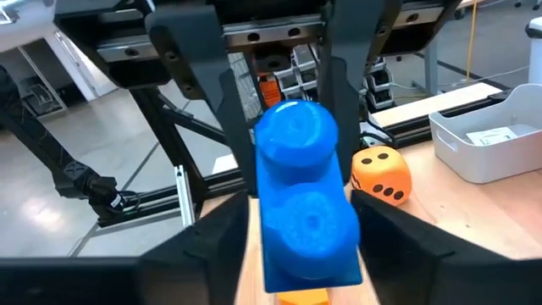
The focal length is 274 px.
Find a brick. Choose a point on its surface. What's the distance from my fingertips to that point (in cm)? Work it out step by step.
Where the fingertips would meet: at (298, 201), depth: about 10.9 cm
Brick: at (305, 203), depth: about 7.7 cm
Ahead = object depth - fingertip depth = 7.7 - 10.9 = -3.2 cm
Right of the fingertips: about -0.1 cm
Down from the fingertips: about -0.5 cm
Total distance = sqrt(ahead^2 + right^2 + down^2) = sqrt((-3.2)^2 + (-0.1)^2 + (-0.5)^2) = 3.2 cm
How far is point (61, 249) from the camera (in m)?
2.129
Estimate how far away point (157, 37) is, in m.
0.111
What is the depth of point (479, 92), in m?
0.646
